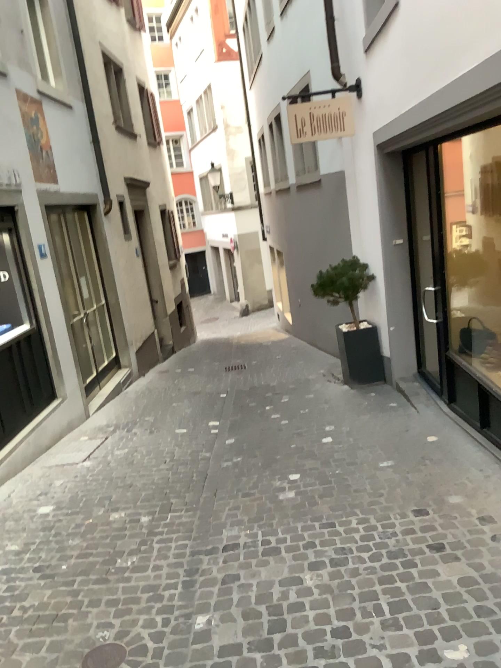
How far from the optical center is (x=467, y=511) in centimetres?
310

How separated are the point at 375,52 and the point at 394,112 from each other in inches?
28.1

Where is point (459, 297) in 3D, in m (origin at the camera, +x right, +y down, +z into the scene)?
(1.80, -0.30, 4.83)

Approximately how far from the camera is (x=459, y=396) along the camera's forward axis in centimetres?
468

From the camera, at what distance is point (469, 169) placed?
4578mm

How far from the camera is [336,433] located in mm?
4859

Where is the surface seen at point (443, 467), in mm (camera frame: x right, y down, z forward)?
(1294, 910, 3762)

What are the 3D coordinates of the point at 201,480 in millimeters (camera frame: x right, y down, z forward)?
(-383, 1123, 4234)

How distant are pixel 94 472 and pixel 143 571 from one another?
1.85m

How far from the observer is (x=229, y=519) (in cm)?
348

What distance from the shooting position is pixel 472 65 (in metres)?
2.83

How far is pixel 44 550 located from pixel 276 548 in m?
1.43

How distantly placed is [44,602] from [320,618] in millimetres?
1395

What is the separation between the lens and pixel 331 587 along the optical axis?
102 inches

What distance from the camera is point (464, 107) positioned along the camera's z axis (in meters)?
3.29

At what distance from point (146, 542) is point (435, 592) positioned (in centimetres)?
168

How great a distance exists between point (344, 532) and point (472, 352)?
7.31 feet

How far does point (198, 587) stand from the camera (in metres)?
2.78
